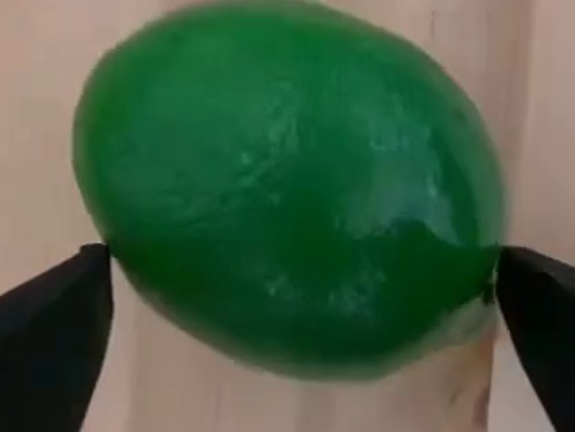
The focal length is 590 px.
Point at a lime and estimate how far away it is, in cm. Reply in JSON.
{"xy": [289, 171], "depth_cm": 8.5}
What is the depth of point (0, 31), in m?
0.169
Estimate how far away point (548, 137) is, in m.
0.133
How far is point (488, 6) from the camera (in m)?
0.137
